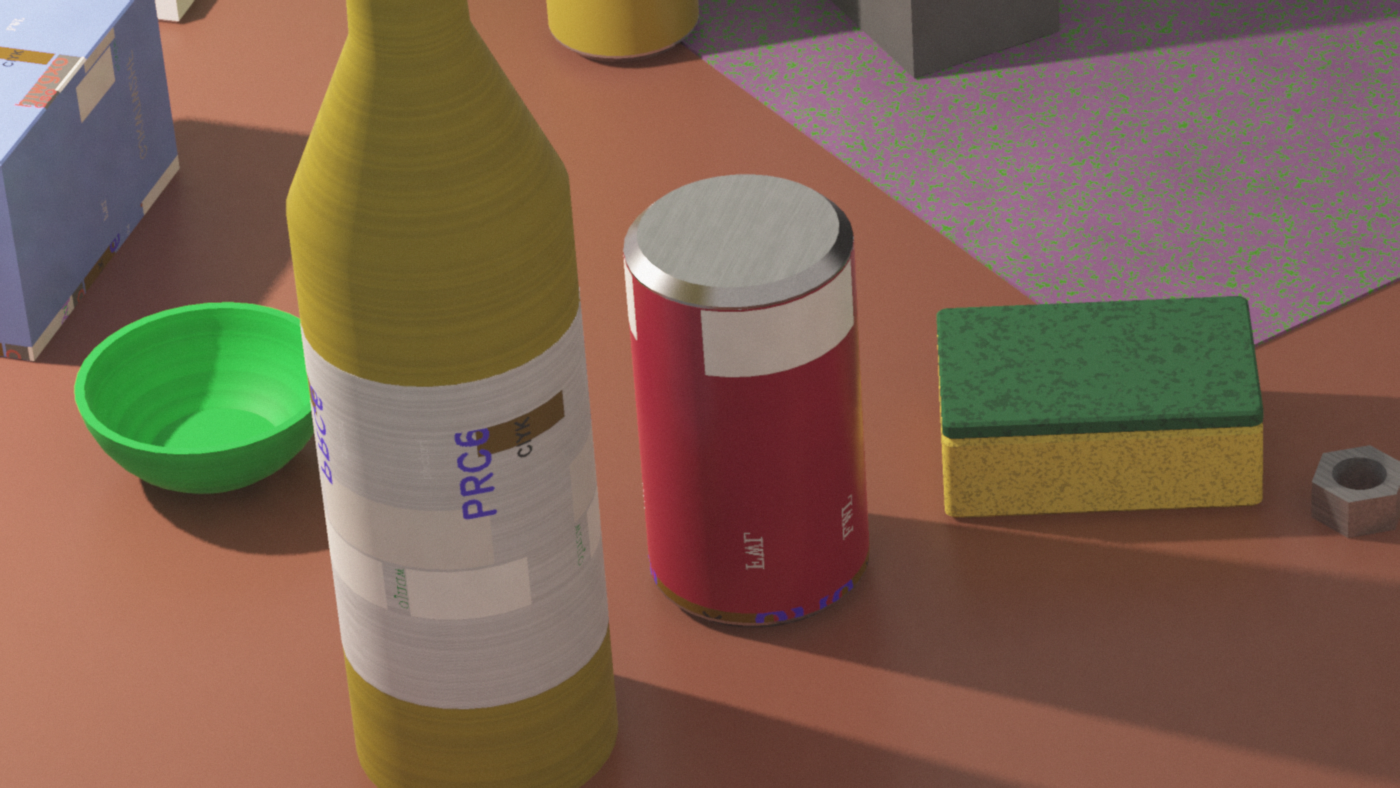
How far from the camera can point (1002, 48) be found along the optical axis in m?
1.694

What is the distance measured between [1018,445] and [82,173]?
0.335 m

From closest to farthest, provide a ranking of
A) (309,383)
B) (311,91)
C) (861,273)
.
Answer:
1. (309,383)
2. (861,273)
3. (311,91)

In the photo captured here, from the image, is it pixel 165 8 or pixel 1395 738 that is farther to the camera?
pixel 165 8

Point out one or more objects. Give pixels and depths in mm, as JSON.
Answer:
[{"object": "nut", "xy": [1357, 491], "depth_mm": 1458}, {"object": "can", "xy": [749, 399], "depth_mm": 1391}]

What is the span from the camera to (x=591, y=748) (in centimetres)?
138.8

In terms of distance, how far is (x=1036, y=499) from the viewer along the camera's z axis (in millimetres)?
1475

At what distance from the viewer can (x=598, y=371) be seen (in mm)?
1556

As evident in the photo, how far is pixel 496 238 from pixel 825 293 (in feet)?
0.456

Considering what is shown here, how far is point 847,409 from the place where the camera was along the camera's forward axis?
141.3 cm

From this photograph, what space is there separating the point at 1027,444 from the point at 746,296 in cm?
13.1

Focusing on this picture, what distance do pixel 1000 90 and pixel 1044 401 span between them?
0.768 feet

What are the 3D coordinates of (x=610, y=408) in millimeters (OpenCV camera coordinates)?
(-28, 5, 1539)

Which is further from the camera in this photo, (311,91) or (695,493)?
(311,91)

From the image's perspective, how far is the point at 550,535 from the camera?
1.336 metres

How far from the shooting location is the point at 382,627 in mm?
1350

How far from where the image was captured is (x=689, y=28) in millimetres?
1708

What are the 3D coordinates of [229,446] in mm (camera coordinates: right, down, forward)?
(-143, 16, 1481)
